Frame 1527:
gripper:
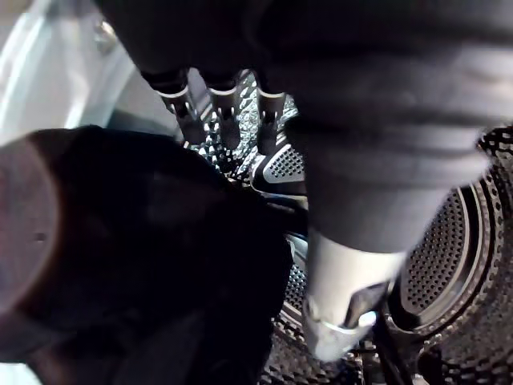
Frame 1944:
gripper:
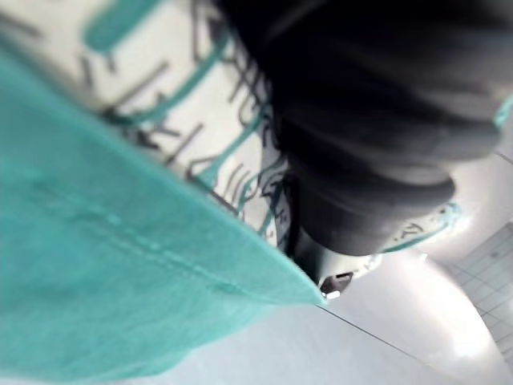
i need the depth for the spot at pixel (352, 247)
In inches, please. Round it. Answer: 3
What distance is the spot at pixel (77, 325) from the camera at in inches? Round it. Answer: 3
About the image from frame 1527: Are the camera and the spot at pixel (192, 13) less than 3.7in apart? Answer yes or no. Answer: Yes.
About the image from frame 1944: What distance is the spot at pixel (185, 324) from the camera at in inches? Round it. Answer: 4
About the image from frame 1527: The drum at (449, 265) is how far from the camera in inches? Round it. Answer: 18
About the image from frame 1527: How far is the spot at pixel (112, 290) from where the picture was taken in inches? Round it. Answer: 3
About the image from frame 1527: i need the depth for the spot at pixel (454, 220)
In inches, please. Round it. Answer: 18
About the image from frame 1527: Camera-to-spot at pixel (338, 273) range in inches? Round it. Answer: 3
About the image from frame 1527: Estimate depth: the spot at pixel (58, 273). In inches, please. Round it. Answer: 3
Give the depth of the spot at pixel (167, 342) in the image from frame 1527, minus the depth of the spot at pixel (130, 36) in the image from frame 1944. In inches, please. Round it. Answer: 2
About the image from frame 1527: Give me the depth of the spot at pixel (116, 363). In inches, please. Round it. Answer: 3
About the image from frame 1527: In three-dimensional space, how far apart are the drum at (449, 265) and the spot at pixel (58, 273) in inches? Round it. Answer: 22
